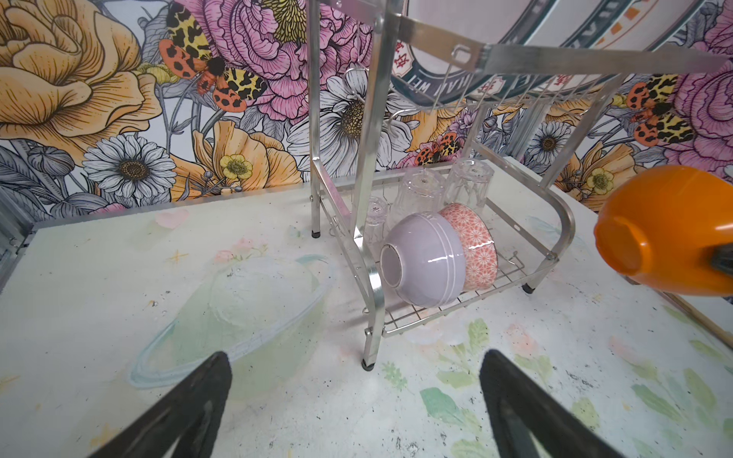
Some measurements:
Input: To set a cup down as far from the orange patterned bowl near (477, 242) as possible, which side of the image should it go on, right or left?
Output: left
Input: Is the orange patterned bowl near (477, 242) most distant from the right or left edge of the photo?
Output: left
